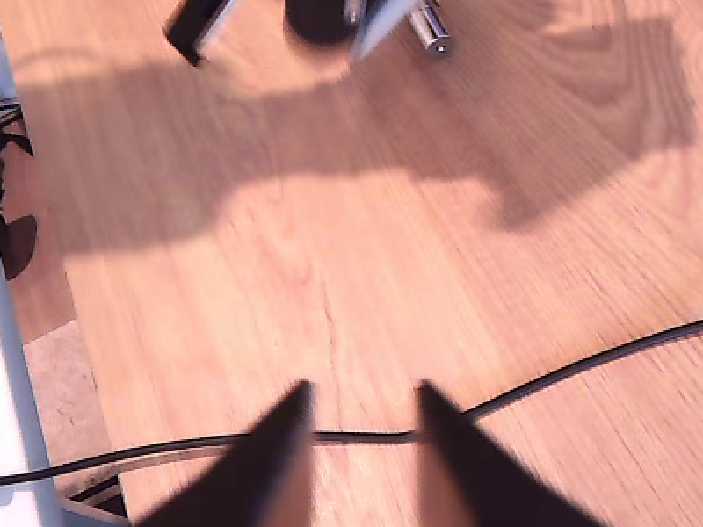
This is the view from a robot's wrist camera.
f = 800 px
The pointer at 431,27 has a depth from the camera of 39.6cm.
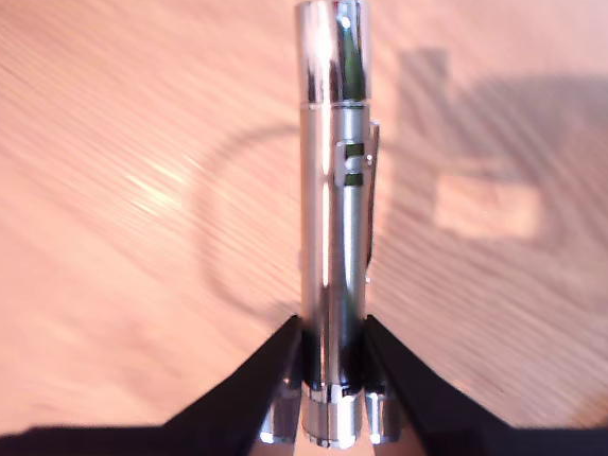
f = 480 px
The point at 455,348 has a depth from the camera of 19.4cm.
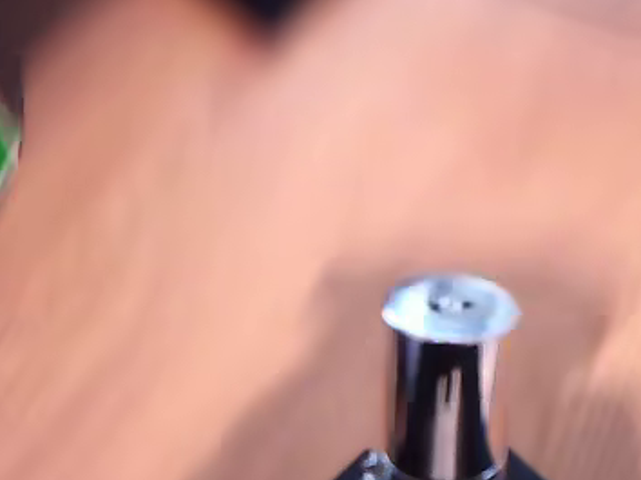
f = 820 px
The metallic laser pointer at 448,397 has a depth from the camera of 9.0cm.
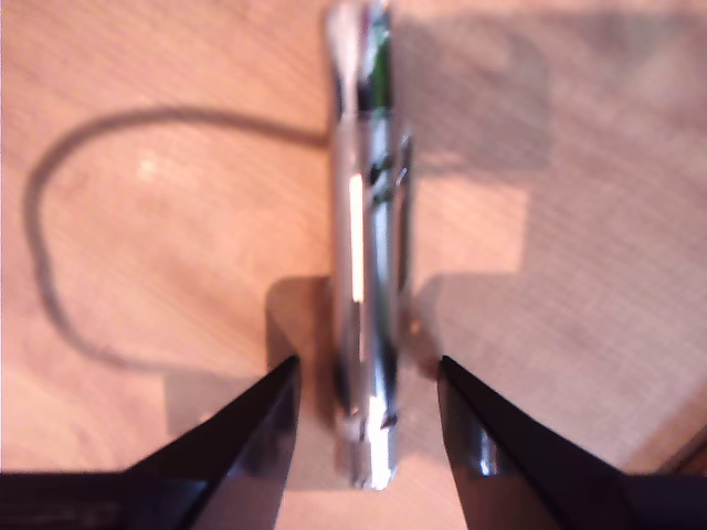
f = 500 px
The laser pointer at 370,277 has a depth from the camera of 11.5cm.
